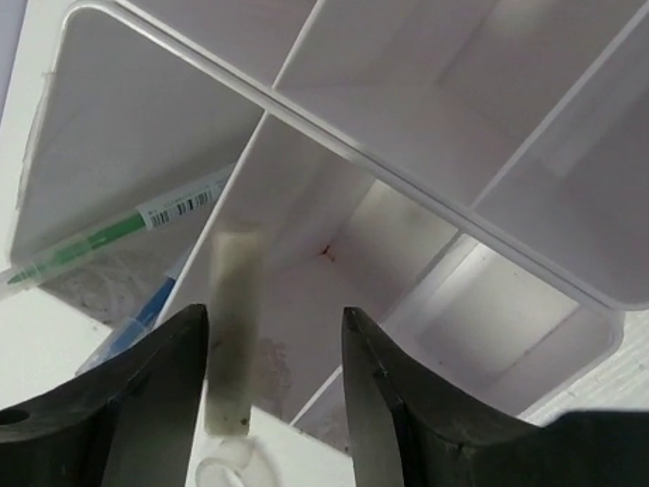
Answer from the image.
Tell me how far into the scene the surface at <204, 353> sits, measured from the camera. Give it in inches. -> 5.8
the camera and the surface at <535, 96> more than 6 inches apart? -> Yes
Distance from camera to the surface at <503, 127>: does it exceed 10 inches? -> No
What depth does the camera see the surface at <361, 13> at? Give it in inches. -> 5.1
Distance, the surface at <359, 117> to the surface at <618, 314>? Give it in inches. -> 3.3
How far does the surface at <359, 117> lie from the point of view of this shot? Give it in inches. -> 5.5
